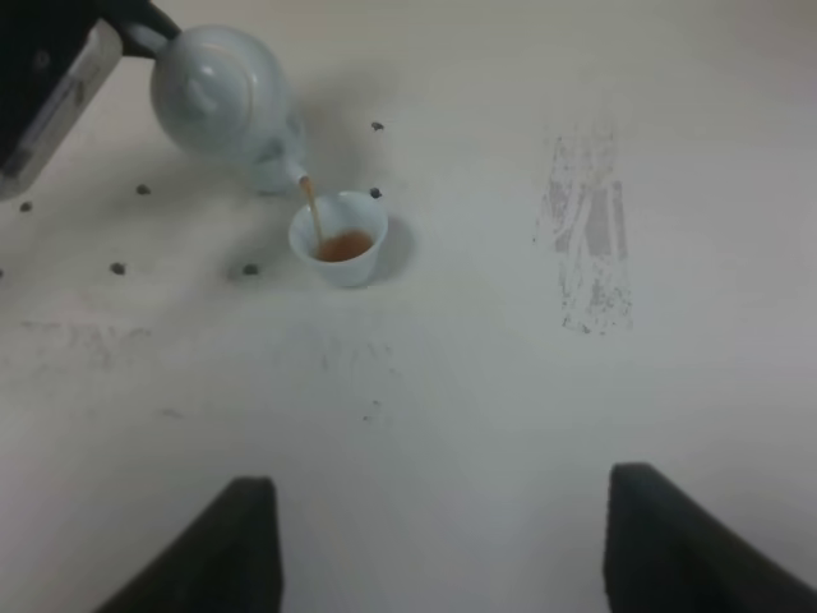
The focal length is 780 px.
A grasp on the teapot requires a jaw opening of about seven centimetres.
